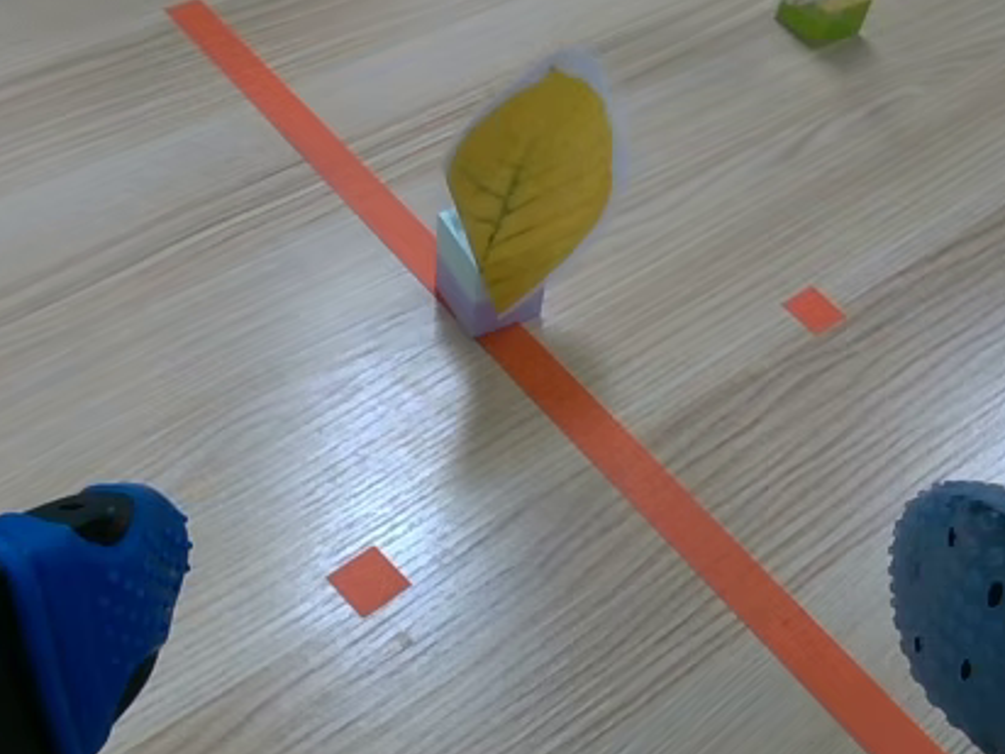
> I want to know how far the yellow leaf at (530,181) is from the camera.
Somewhere near 0.313 metres.
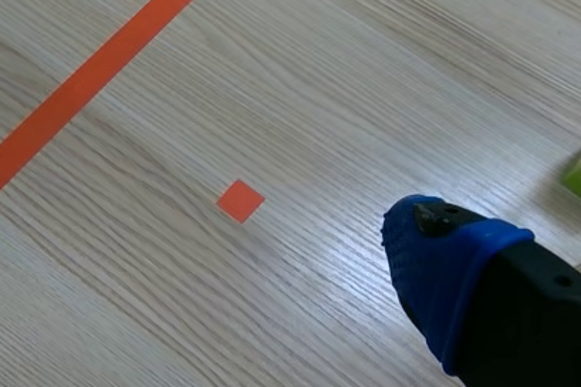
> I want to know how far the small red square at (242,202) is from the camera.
Somewhere near 0.317 metres.
